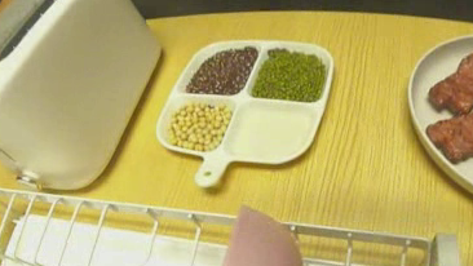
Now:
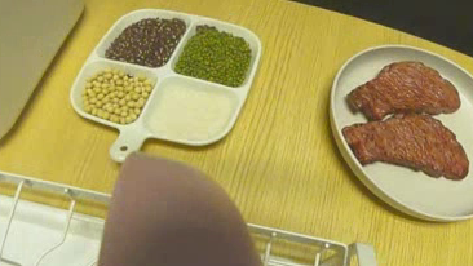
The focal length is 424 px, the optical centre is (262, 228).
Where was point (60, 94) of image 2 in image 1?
[148, 132]
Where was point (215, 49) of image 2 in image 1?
[288, 70]
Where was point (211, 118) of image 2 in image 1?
[291, 135]
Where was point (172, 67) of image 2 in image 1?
[249, 92]
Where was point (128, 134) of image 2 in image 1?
[212, 160]
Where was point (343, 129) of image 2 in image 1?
[427, 128]
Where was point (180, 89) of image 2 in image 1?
[258, 112]
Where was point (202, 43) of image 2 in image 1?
[275, 66]
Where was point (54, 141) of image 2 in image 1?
[147, 175]
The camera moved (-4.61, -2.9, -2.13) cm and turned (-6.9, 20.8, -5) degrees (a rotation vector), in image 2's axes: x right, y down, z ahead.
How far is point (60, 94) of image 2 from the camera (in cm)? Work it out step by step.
Match in image 1: (148, 132)
Lens distortion: too large to triangulate
Depth ≈ 34.0 cm
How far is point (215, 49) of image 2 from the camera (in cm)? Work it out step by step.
Match in image 1: (288, 70)
Lens distortion: too large to triangulate
Depth ≈ 36.1 cm
